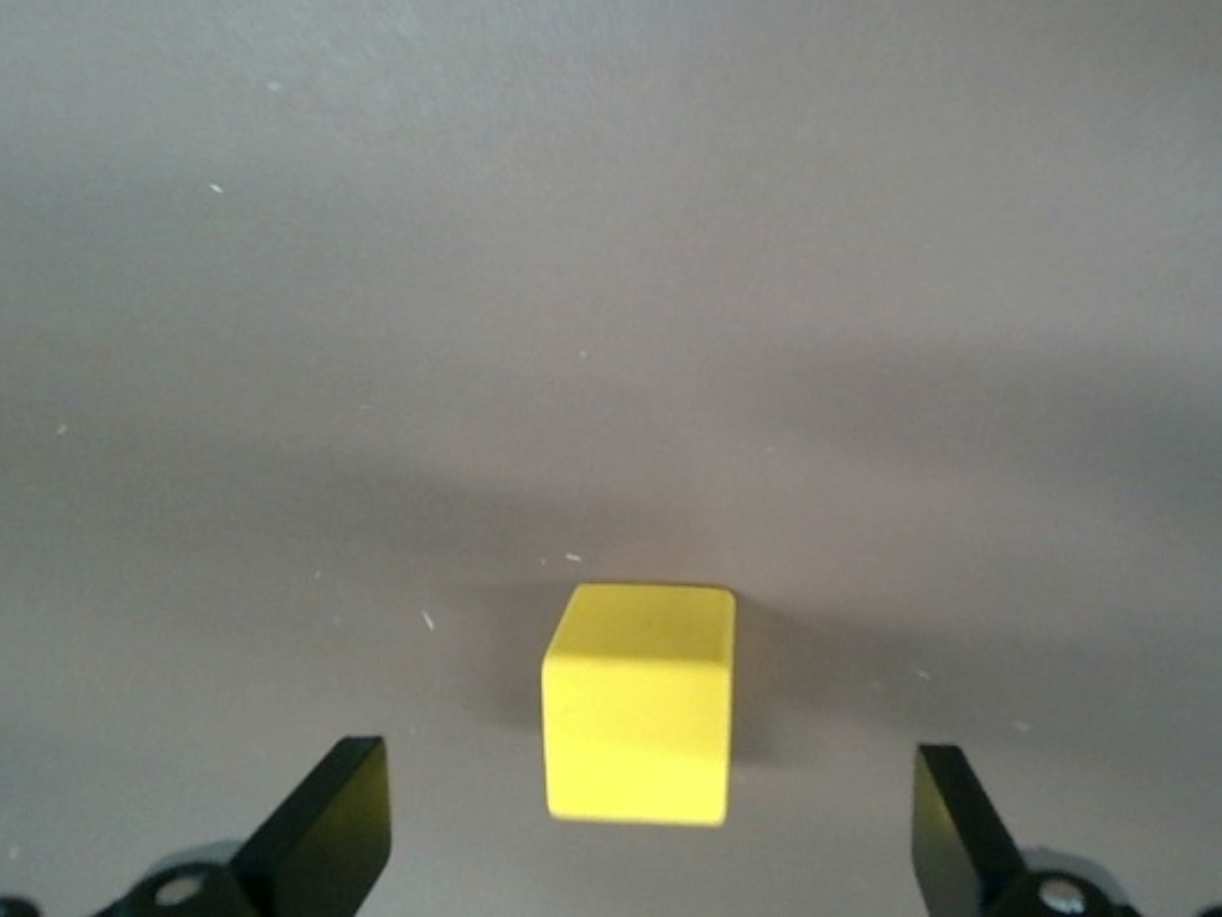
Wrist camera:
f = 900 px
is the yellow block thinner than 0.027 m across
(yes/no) no
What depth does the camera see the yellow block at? 0.23 m
